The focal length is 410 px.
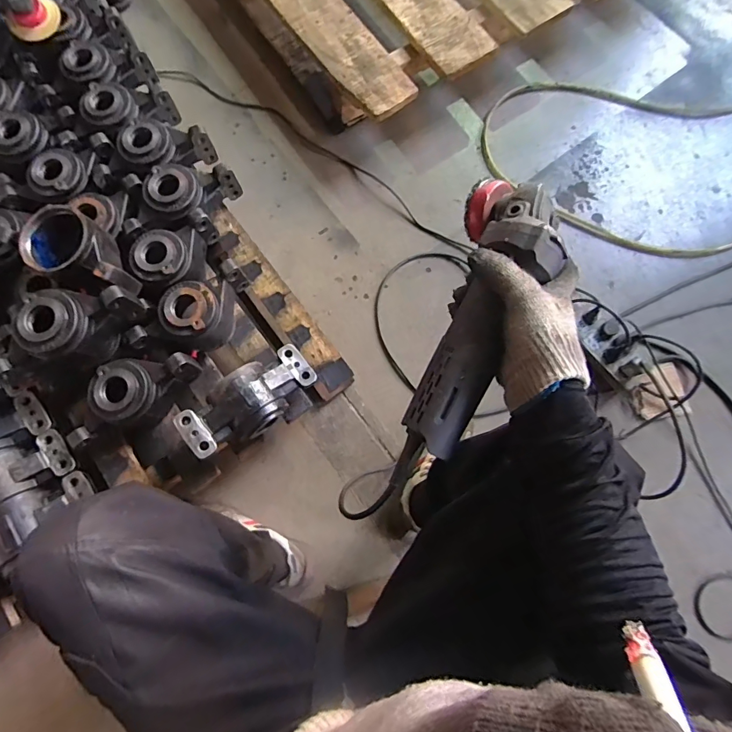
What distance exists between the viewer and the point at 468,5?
939mm

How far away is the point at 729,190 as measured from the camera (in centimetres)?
84.4

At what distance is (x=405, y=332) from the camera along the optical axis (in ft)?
2.903

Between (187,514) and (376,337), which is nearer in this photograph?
(187,514)

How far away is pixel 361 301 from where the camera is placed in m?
0.899

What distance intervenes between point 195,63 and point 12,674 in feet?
4.511

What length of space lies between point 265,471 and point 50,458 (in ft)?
1.177

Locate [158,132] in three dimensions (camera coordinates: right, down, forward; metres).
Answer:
(-0.389, -0.438, 0.770)

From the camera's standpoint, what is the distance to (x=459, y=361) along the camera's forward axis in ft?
1.209

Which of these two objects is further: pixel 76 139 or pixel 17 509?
pixel 76 139

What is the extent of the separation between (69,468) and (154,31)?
1066 mm

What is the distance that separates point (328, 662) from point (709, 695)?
1.055 ft

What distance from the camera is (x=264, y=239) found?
2.986 ft

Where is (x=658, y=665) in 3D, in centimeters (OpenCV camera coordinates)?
(8.3, 8.5, 11.9)

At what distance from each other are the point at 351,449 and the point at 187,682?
485 mm

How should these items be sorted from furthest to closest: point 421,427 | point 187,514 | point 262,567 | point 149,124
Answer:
1. point 149,124
2. point 262,567
3. point 187,514
4. point 421,427

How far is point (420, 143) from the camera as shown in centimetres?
95.3

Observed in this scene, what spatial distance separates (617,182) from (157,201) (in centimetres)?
92.4

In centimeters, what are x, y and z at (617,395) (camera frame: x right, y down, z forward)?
(49.7, 5.7, 82.5)

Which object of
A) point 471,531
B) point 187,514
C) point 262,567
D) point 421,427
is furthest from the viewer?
point 262,567

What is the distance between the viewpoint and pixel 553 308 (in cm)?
34.0

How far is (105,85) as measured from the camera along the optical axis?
778mm

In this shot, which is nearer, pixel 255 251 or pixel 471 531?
pixel 471 531
